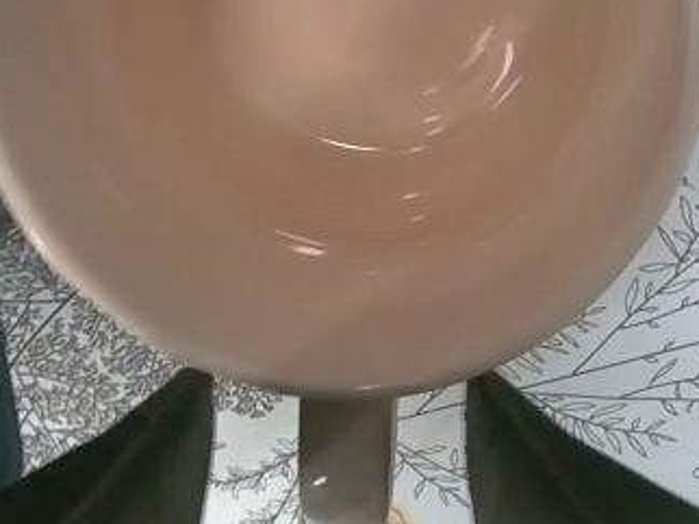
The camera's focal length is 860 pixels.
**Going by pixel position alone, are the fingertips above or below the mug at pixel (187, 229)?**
The fingertips appear below the mug at pixel (187, 229) in the picture.

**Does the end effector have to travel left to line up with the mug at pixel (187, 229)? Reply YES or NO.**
YES

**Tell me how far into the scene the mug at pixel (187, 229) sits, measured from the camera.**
It's about 115 millimeters away.

